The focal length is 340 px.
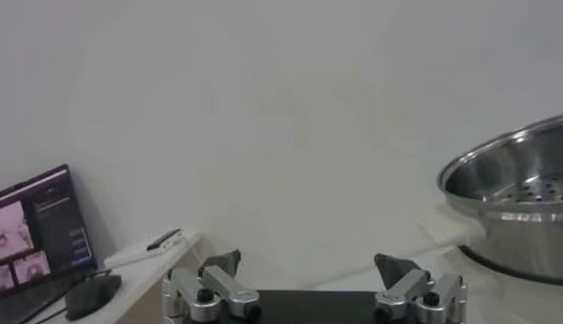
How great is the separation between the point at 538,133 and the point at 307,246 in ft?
1.52

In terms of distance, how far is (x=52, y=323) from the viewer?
53.1 centimetres

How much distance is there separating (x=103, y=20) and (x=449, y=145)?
2.491 feet

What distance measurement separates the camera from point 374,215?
0.69 metres

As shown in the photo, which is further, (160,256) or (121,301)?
(160,256)

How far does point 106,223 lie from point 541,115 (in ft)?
3.08

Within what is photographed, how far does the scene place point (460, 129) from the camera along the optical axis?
2.094 ft

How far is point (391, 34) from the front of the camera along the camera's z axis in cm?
63.8

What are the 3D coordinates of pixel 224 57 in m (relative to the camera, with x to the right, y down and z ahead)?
(-0.115, -0.212, 0.711)

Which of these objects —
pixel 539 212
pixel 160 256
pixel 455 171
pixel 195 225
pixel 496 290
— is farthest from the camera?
pixel 195 225

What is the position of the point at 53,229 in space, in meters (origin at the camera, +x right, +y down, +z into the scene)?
(-0.528, 0.158, 0.806)

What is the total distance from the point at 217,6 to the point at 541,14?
58.6cm

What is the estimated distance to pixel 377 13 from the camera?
0.64 metres

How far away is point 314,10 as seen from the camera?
2.168 feet

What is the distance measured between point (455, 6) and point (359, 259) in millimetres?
517

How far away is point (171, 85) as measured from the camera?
74.3 centimetres

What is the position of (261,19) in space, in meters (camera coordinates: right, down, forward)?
(-0.039, -0.280, 0.684)

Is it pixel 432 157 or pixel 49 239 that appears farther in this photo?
pixel 49 239

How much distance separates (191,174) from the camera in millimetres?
763

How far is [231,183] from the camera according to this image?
29.40 inches

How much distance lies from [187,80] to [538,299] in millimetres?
683

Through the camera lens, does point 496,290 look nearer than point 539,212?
No

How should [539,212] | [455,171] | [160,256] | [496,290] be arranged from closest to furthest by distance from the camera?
1. [539,212]
2. [496,290]
3. [455,171]
4. [160,256]
